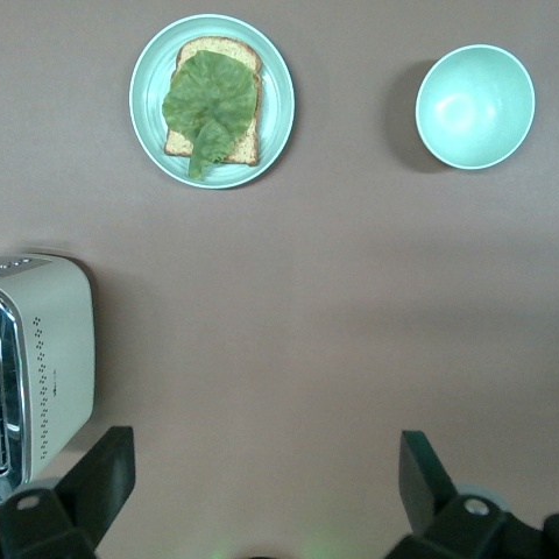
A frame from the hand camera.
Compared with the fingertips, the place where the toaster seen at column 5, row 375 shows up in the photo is higher.
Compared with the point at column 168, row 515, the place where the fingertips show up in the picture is higher.
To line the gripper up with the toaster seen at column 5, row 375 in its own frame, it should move 11 in to the left and 2 in down.
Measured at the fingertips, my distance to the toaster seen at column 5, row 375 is 16 in.
